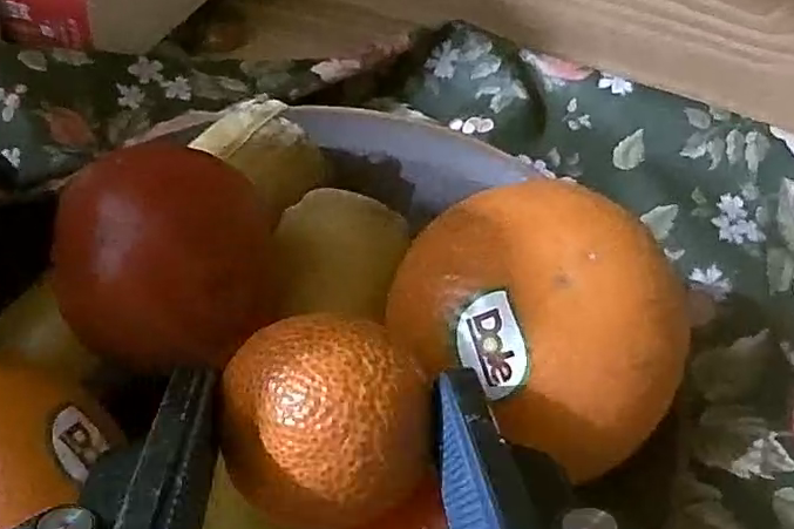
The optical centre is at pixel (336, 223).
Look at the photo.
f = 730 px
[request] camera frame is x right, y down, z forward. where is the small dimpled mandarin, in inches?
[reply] (0.0, 1.2, 4.1)
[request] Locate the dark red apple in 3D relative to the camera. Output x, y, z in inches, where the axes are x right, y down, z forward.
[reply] (-1.1, 0.3, 5.1)
